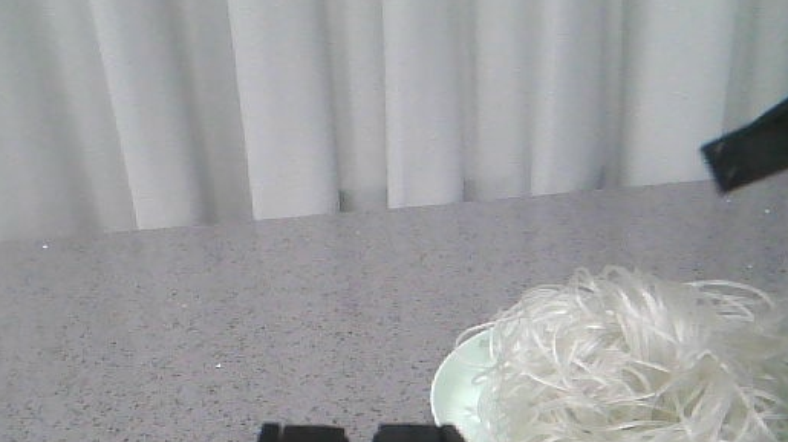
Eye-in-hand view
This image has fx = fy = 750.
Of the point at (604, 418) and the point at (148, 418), the point at (148, 418) is lower.
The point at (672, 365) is 57 millimeters above the table.
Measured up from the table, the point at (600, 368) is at 54 millimeters.
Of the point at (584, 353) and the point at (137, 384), the point at (137, 384) is lower.
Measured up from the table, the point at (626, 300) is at 75 millimeters.
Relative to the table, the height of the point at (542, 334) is 62 millimeters.
